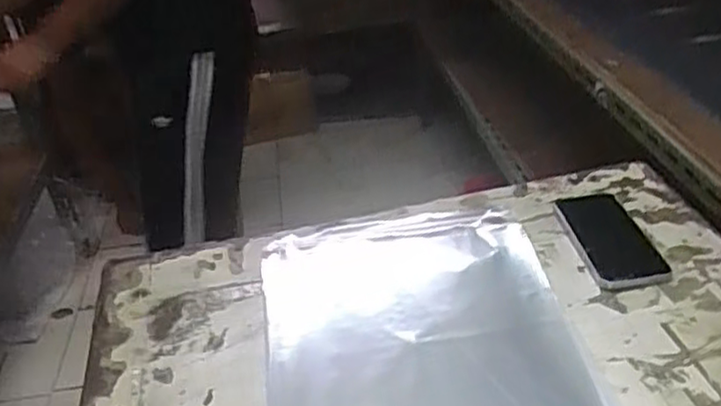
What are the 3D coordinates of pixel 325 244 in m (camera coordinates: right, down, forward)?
(-0.042, 0.050, 0.842)

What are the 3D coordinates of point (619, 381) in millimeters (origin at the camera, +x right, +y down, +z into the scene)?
(237, 164, 642)

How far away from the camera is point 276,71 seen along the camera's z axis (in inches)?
97.70

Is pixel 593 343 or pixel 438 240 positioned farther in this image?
pixel 438 240

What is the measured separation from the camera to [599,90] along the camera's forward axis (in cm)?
107.5

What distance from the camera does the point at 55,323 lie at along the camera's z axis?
1.849 meters

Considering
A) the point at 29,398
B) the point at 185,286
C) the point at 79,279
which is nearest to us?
the point at 185,286

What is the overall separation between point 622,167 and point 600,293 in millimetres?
227

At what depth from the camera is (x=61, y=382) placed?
1.720 meters

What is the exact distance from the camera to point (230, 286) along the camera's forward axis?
79.4cm

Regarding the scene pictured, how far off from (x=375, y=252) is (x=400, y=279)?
0.045m

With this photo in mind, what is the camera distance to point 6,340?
181.9 centimetres

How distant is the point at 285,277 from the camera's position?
85.7 centimetres

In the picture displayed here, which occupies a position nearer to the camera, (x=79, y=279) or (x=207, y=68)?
(x=207, y=68)

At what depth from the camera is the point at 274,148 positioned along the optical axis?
7.569 feet

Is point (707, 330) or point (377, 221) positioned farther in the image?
point (377, 221)

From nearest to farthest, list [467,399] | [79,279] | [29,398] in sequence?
[467,399] < [29,398] < [79,279]

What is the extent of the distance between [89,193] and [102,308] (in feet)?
4.925

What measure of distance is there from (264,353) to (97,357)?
0.176 metres

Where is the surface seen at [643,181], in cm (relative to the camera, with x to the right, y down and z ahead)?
(35.0, -2.7, 86.9)

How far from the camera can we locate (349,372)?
67.5 centimetres

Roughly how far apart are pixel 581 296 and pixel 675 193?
22.1cm

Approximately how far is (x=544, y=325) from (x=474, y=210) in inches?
8.02
